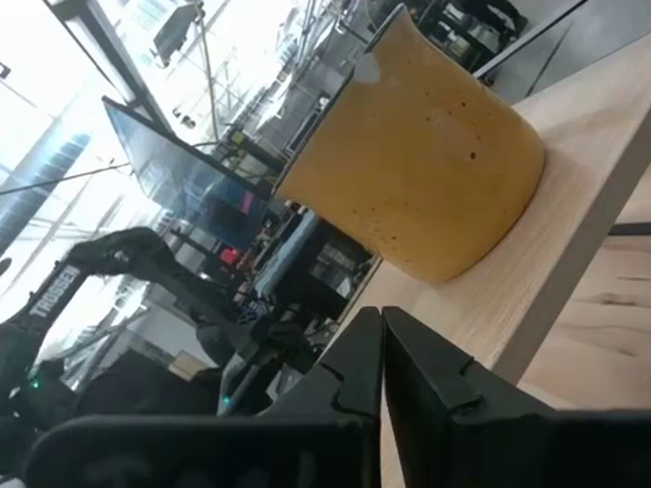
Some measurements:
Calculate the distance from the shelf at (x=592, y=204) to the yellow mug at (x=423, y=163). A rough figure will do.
6 cm
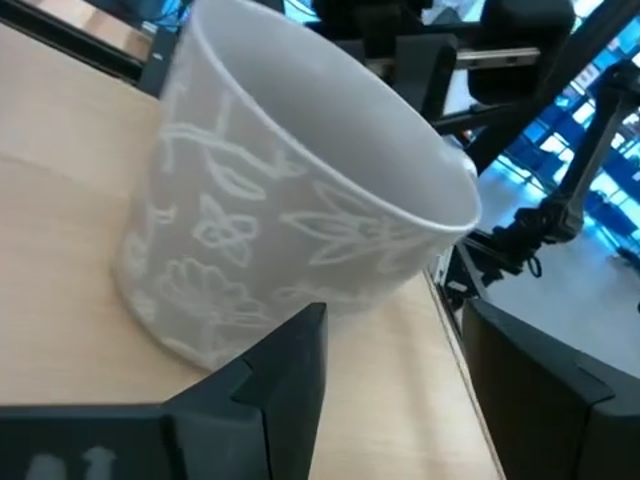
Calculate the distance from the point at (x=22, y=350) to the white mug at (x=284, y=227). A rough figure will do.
8 cm
